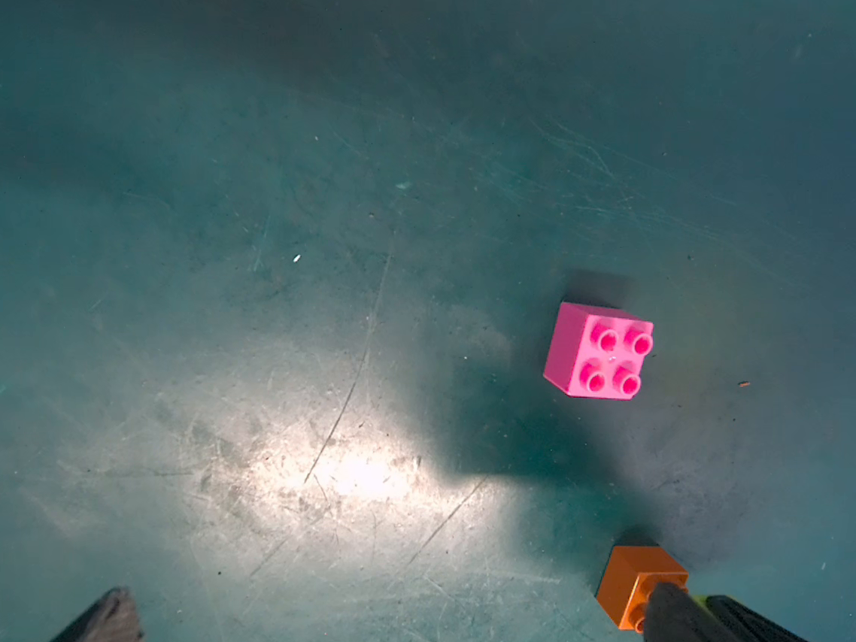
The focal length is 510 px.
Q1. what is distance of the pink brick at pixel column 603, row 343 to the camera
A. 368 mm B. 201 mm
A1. B.

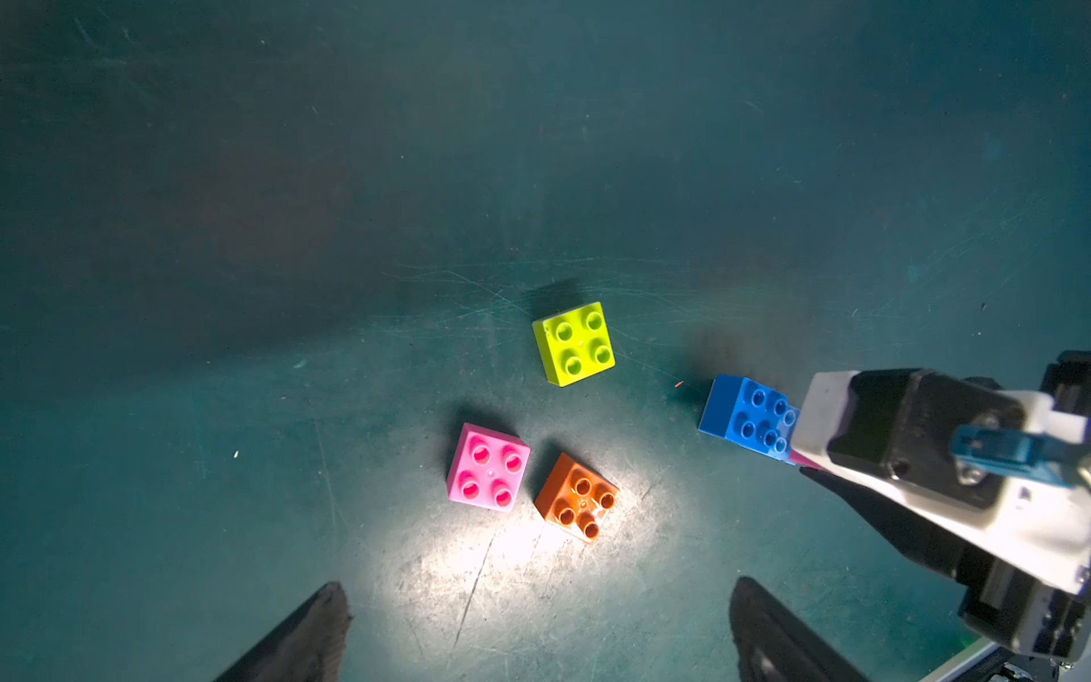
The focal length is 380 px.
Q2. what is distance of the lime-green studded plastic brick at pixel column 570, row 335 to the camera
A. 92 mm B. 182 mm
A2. B.

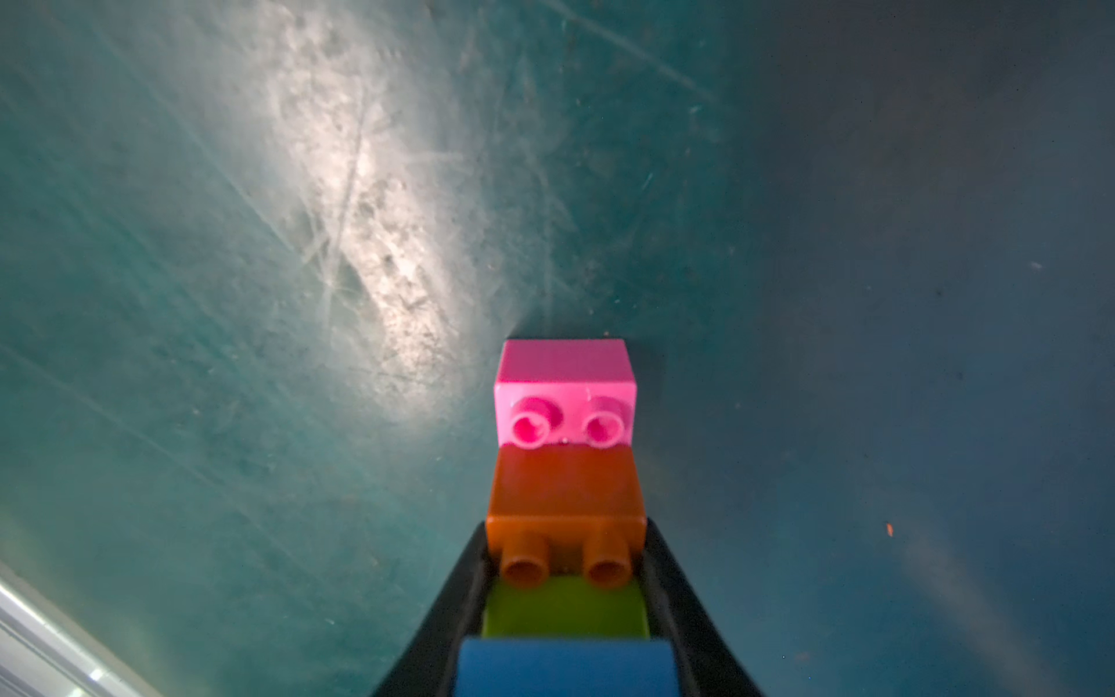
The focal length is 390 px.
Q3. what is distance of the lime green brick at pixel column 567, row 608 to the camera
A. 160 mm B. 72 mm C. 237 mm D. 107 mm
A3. B.

